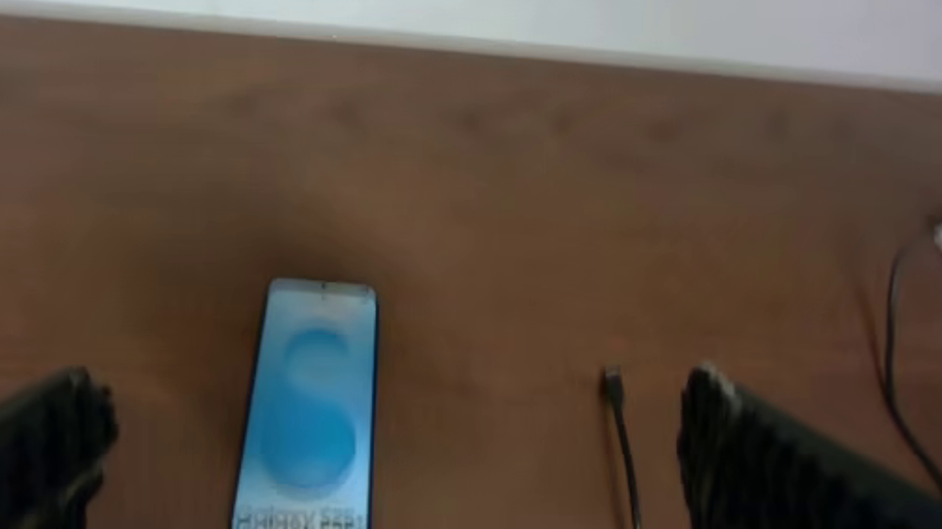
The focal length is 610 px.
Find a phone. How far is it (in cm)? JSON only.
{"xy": [311, 417], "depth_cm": 35.7}
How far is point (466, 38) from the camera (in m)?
0.596
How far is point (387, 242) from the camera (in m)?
0.453
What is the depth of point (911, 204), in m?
0.585
